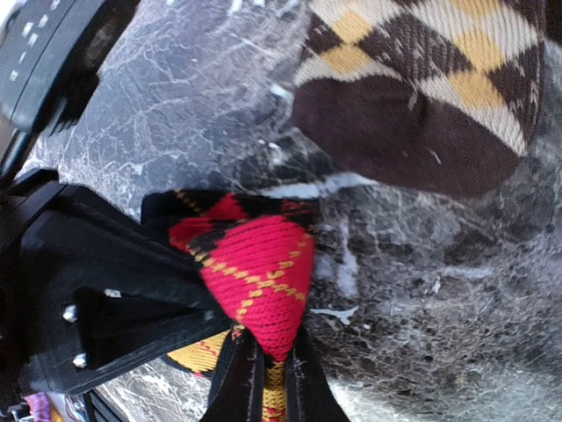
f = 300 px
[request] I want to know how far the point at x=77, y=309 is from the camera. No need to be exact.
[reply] 7 cm
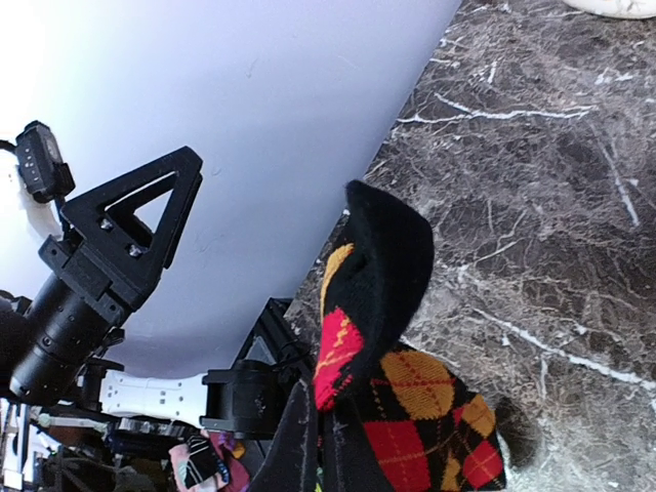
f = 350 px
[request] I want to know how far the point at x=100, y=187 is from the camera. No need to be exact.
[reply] 16 cm
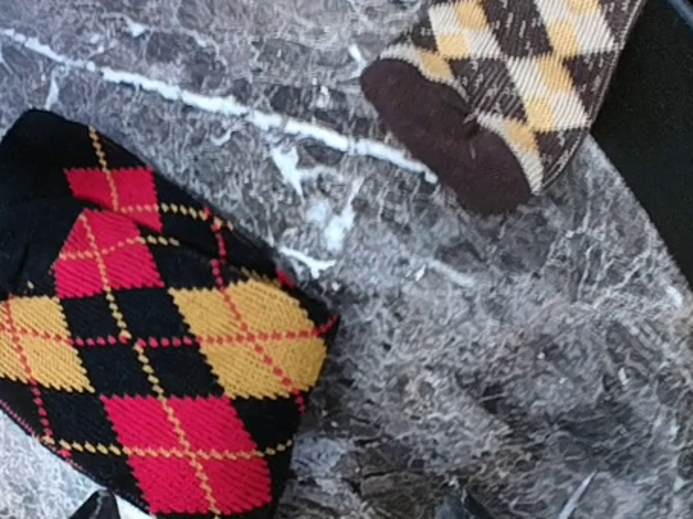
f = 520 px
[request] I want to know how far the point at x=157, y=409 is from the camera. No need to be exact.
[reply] 13 cm
